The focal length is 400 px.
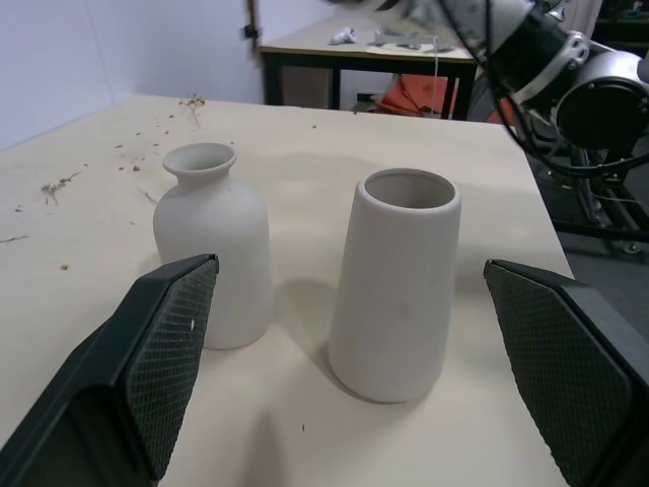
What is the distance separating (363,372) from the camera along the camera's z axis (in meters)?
0.232

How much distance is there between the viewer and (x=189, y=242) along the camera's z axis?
23.0 centimetres

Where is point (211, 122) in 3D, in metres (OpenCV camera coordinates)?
(-0.202, -0.221, 0.716)

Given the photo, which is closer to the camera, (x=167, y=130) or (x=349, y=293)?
(x=349, y=293)

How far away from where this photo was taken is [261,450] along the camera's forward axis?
0.220 m

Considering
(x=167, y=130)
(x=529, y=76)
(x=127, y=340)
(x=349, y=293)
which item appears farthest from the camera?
(x=167, y=130)

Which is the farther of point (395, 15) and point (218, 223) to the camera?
point (395, 15)

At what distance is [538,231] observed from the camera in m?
0.424

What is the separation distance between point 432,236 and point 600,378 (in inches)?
5.16

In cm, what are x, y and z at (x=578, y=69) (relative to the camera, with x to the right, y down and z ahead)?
(18.9, -13.1, 29.3)

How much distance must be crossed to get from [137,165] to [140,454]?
54.2 centimetres

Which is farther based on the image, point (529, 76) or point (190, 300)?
point (529, 76)

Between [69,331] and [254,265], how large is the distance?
0.155 m

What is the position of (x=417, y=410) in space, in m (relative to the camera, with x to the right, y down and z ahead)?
(0.056, 0.100, 0.241)

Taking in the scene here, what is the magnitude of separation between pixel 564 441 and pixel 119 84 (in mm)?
897

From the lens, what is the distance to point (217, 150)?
9.54 inches

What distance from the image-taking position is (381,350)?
22.1 cm

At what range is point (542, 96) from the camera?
31.1 cm

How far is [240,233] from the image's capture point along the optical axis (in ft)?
0.784

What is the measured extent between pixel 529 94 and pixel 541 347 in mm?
301

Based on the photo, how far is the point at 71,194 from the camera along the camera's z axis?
1.520 ft

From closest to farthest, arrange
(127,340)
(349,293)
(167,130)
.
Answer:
(127,340) < (349,293) < (167,130)

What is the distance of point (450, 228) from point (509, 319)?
108mm
